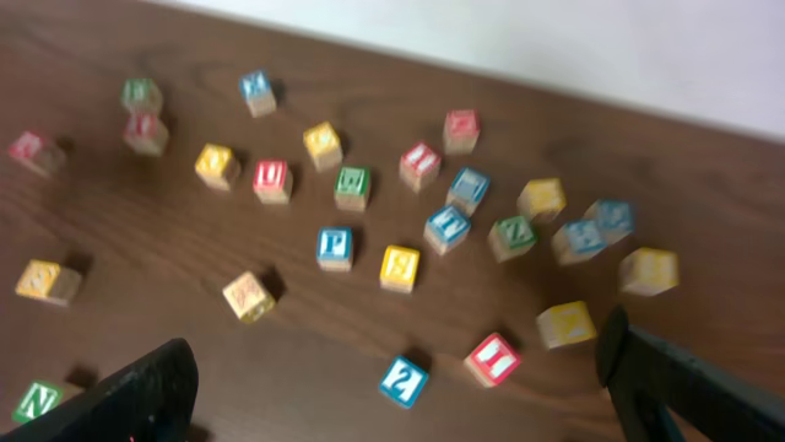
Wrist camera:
**Scanning the image like a line of Arabic text, which would you come to first, the yellow-faced cube at (650, 265) or the block at (405, 379)? Answer in JSON.**
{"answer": "the yellow-faced cube"}

**In Hebrew reading order, which of the block at (405, 379) or the yellow-faced cube at (650, 265) would be read last? Answer in JSON.**
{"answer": "the block"}

**Scanning this photo from bottom to top, which of the block at (405, 379) or the yellow-faced cube at (650, 265) do you reach last? Answer in JSON.**
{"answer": "the yellow-faced cube"}

